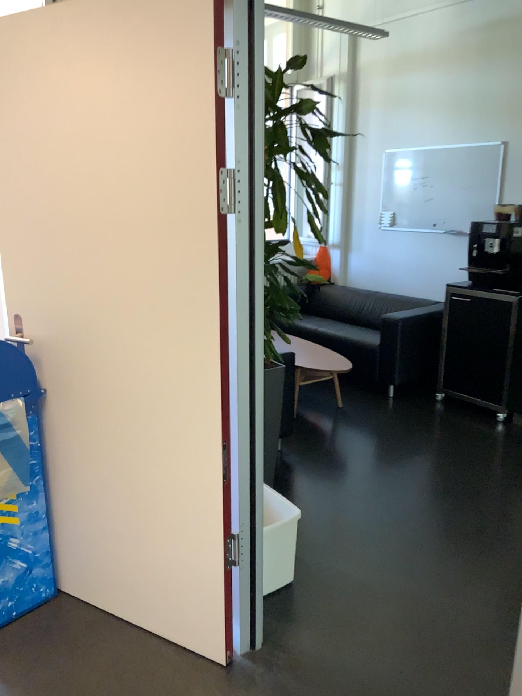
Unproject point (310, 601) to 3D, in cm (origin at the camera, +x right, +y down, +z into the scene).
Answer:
(20, 102, 228)

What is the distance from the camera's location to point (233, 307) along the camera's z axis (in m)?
1.75

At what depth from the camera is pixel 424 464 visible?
342cm

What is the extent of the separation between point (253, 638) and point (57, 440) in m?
1.01

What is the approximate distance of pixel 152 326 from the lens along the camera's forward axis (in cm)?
181

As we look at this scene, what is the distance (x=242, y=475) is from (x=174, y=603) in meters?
0.53

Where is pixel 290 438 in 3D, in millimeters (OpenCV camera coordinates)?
(201, 632, 3777)

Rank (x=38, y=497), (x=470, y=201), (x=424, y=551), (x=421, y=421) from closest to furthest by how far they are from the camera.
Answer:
1. (x=38, y=497)
2. (x=424, y=551)
3. (x=421, y=421)
4. (x=470, y=201)

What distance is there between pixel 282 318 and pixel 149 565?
1.35 meters

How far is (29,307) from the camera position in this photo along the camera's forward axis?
2094 millimetres

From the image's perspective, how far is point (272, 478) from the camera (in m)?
2.94

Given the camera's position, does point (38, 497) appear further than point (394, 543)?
No

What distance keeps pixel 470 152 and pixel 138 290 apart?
3607 millimetres

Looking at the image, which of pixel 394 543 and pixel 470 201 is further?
pixel 470 201

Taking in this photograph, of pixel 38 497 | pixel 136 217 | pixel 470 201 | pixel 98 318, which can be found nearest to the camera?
pixel 136 217

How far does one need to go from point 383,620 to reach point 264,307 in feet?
4.54

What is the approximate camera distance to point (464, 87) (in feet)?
14.6

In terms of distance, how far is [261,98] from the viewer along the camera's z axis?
7.38 ft

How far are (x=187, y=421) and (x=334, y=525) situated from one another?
51.1 inches

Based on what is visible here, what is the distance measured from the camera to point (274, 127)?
249 cm

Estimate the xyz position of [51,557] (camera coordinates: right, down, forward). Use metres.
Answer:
(-0.82, 0.85, 2.28)

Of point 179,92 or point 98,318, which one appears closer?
point 179,92

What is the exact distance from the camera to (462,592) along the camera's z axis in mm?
2312
